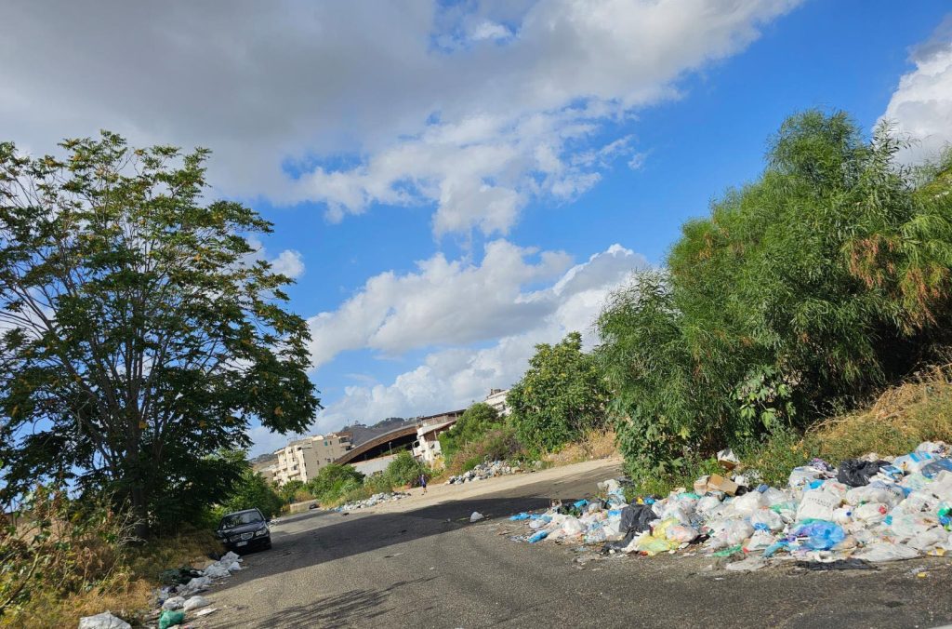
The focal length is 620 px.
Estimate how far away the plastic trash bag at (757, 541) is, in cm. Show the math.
Edge pixels: (743, 546), (775, 541)
Real size ≈ 38.3 cm
Size in the image = sqrt((775 - 743)^2 + (546 - 541)^2) = 32 px
Distance from the camera = focal length * real size / size in the image = 620 * 38.3 / 32 = 742.1 cm
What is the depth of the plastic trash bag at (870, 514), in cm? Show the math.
Edge pixels: (852, 518), (887, 510)
Real size ≈ 39.8 cm
Size in the image = sqrt((887 - 852)^2 + (518 - 510)^2) = 36 px
Distance from the camera = focal length * real size / size in the image = 620 * 39.8 / 36 = 685.4 cm
